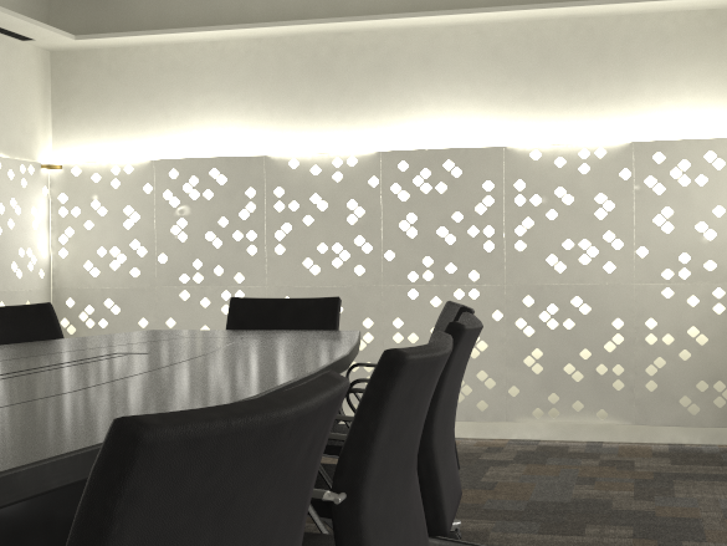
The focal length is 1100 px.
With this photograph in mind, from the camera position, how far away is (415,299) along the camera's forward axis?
5.34m

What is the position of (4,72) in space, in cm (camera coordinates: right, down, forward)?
(-179, -99, 551)

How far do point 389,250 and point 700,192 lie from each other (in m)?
1.50

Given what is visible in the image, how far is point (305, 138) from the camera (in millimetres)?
5596

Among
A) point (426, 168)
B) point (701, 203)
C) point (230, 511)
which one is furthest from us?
point (426, 168)

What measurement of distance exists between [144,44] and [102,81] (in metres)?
0.32

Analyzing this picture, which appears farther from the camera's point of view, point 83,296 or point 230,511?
point 83,296

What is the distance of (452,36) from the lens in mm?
5404

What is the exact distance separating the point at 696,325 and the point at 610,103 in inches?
43.8

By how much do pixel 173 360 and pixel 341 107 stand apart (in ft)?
10.4

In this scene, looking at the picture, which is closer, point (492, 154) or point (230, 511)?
point (230, 511)

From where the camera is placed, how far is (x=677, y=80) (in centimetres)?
515

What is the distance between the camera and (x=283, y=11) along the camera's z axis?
5613 millimetres

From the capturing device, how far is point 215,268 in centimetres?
559

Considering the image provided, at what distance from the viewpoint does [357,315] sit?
5.39 meters

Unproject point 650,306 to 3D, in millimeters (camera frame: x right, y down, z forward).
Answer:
(1320, 155, 5063)

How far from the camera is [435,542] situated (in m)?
3.12

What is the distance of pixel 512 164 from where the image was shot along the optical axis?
5.21 meters

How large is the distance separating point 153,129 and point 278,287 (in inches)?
43.9

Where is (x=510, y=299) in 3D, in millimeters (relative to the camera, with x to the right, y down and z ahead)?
(694, 124, 5211)

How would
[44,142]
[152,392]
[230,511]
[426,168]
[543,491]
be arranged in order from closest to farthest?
[230,511]
[152,392]
[543,491]
[426,168]
[44,142]

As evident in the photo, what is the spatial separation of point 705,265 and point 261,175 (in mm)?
2179

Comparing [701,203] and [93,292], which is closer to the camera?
[701,203]
